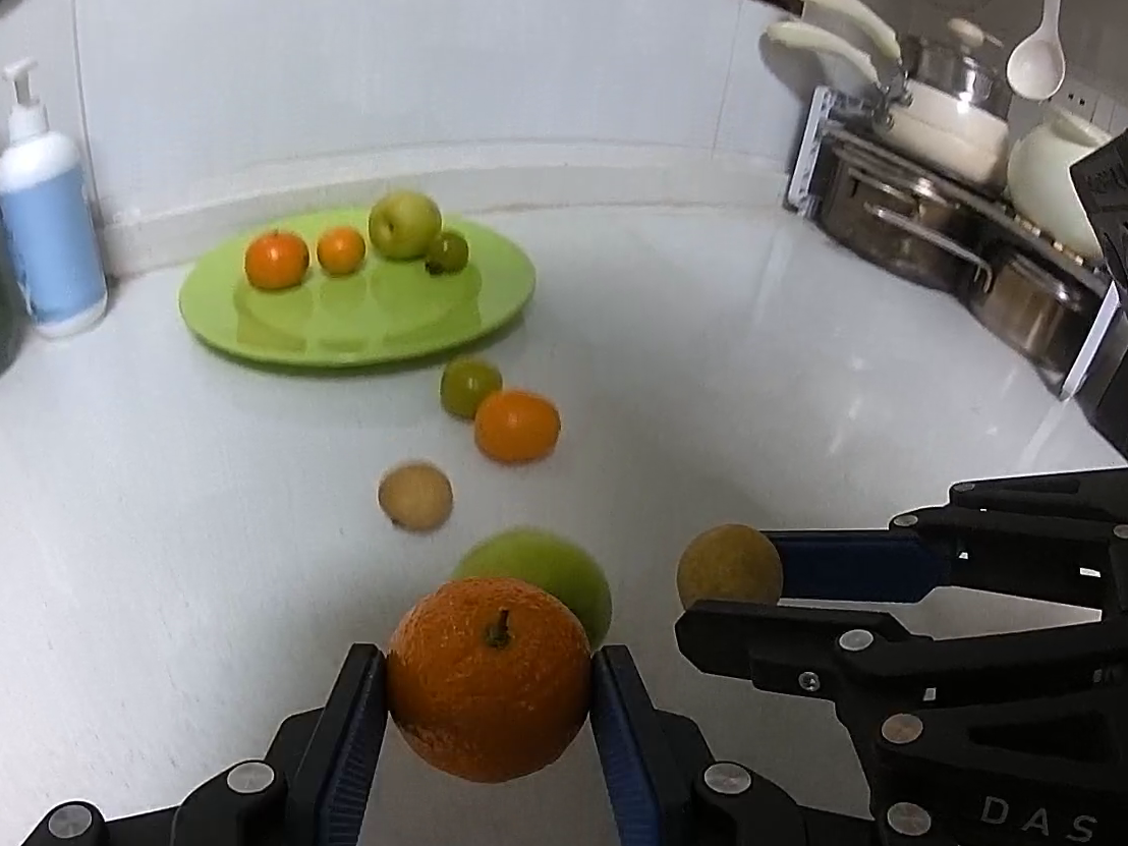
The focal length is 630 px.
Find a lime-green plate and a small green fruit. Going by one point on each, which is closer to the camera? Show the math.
Lime-green plate: at (384, 314), depth ~ 35.4 cm
Small green fruit: at (537, 557), depth ~ 17.7 cm
Compare the depths: 17.7 < 35.4
Closer to the camera: small green fruit
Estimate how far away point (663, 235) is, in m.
0.507
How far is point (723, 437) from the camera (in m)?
0.300
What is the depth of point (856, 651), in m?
0.100
